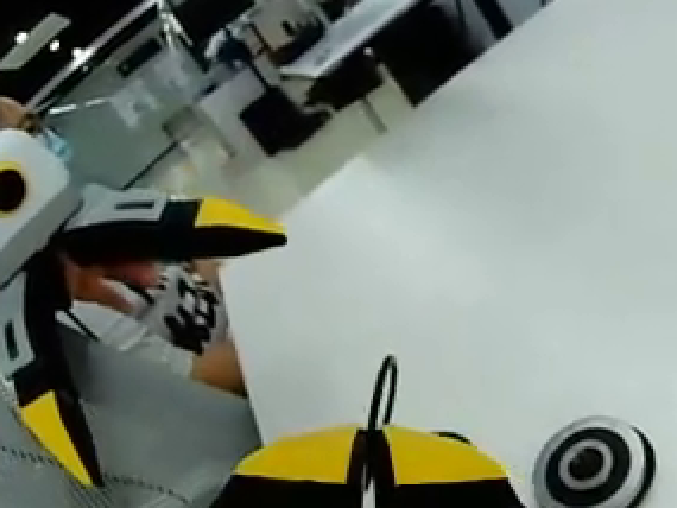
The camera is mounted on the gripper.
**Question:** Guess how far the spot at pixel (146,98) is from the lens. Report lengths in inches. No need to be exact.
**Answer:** It's 163in away.

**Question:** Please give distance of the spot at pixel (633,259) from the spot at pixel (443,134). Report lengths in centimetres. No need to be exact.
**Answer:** Just about 27cm.

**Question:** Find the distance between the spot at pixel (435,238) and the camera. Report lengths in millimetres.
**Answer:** The camera is 345mm from the spot at pixel (435,238).

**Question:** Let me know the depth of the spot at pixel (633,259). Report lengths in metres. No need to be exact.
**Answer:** 0.22m or so.

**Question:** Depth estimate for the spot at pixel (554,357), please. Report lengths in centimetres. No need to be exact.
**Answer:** Maybe 21cm.

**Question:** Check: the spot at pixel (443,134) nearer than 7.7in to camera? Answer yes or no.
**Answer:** No

